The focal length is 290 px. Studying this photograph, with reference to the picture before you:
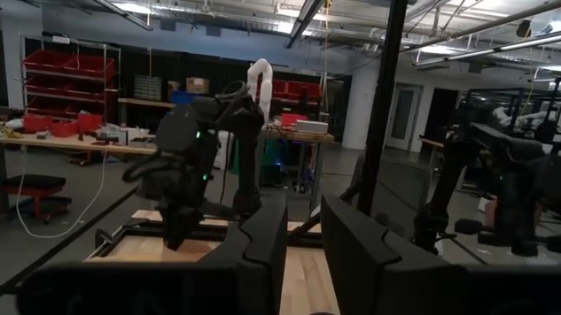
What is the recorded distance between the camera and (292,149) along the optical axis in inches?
141.60

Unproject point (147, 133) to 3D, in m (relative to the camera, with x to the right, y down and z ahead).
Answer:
(-1.233, -0.226, 2.660)

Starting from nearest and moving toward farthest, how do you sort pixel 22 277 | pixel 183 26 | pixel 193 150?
pixel 193 150, pixel 22 277, pixel 183 26

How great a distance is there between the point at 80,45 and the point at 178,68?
1.289 meters

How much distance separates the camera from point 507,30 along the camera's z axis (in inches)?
174.97

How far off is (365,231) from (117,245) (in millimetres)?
909

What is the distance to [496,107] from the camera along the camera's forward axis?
5.048 m

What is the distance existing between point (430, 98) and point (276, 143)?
346.7cm

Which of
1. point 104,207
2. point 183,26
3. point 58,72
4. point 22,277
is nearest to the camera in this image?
point 22,277

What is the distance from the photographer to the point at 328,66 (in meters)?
5.510

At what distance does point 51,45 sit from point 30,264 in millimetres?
3153

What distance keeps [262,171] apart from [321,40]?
3.203 metres

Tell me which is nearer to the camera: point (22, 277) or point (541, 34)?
point (22, 277)

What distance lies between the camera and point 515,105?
4.819 m

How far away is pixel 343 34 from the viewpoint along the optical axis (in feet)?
16.534

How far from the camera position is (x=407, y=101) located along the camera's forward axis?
5.362m

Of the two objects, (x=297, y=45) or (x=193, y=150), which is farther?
(x=297, y=45)

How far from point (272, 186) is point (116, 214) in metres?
1.688

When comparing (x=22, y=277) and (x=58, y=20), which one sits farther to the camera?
(x=58, y=20)

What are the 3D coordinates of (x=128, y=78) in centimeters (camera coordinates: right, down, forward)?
(-224.3, -116.7, 421.6)

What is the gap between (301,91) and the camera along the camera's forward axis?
441.7cm

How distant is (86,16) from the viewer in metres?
4.966

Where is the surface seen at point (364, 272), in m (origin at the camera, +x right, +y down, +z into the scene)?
(0.019, 0.027, 0.065)
